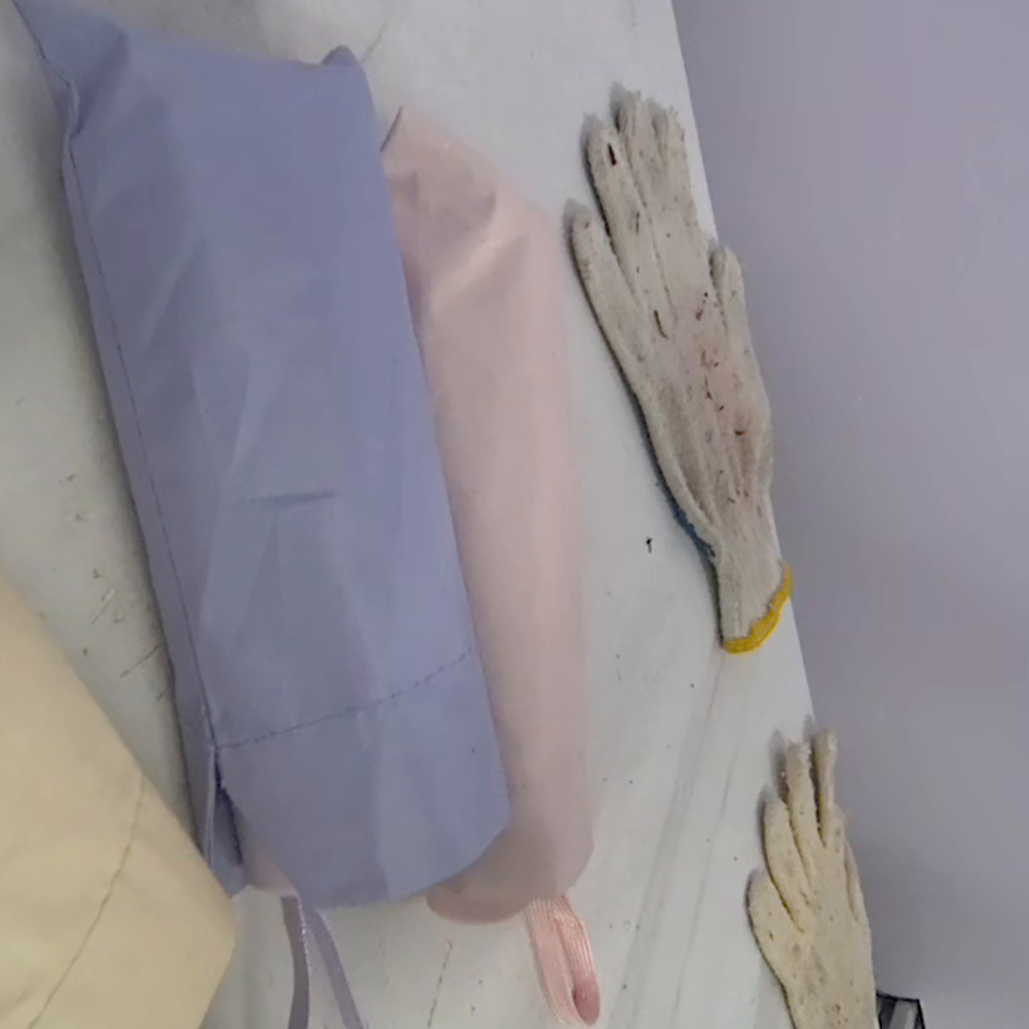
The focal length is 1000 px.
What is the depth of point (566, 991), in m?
0.314
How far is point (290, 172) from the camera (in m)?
0.195
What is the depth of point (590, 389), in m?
0.370
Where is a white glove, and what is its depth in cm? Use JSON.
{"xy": [657, 272], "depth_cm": 41.0}
